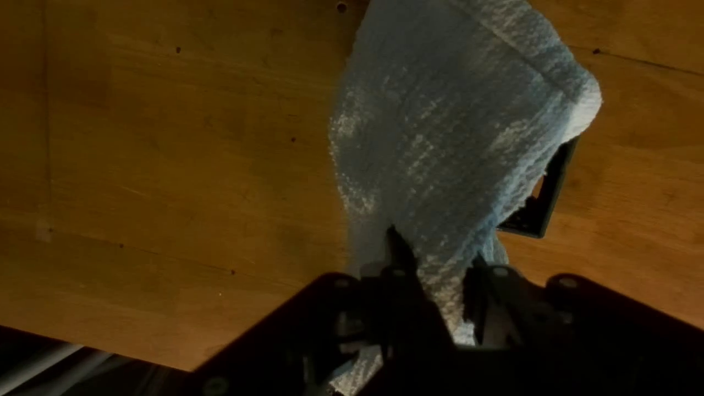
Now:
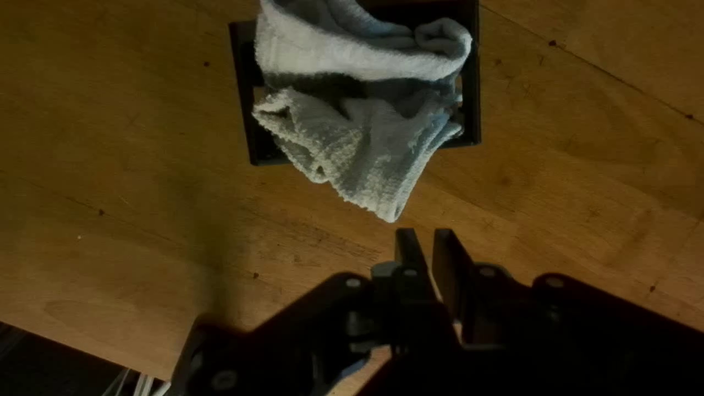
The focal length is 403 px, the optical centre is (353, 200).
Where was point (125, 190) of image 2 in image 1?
[248, 251]
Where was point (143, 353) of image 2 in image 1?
hidden
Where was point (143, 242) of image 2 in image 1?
[269, 290]
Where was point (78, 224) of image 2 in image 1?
[217, 284]
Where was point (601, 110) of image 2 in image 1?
[659, 100]
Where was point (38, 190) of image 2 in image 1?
[183, 263]
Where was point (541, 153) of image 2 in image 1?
[605, 152]
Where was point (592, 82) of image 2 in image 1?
[644, 76]
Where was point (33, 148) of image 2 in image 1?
[175, 232]
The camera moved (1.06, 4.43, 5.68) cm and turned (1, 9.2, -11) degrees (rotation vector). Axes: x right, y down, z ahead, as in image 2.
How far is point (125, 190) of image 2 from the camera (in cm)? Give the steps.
Same point in image 1: (248, 251)
Lens distortion: small
Corrected for the turn = (248, 251) rotated by (-1, -9.2, 11) degrees = (166, 233)
Disparity in y = 233 - 190 = 43 px
Pixels from centre = 233 - 200 = 33 px
Depth = (focal length * move down - pixels from centre * move ahead) / disparity = (403 * 4.43 - 33 * 5.68) / 43 = (1785.29 - 187.44) / 43 = 1597.85 / 43 = 37.2 cm
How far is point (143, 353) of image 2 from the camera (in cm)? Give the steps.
Same point in image 1: hidden, so can't triangulate
Estimated depth: about 41.5 cm
